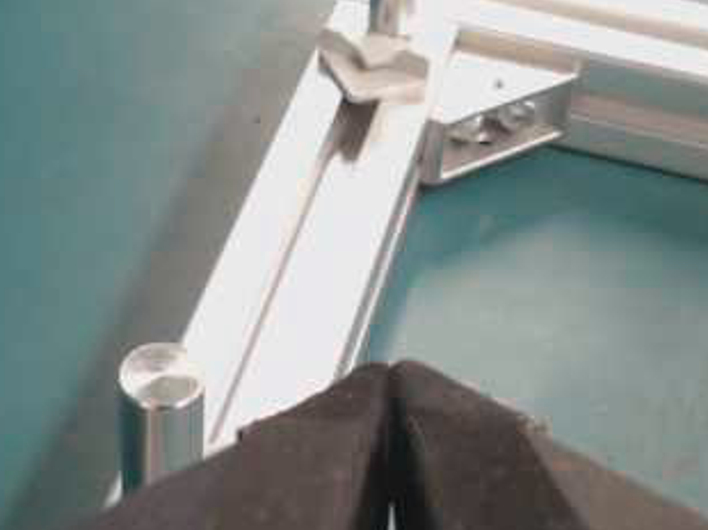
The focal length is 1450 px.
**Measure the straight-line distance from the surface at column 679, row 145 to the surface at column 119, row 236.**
Approximately 139 mm.

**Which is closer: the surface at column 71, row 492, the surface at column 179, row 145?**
The surface at column 71, row 492 is closest.

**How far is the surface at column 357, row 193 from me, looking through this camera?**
The camera is 314 mm from the surface at column 357, row 193.

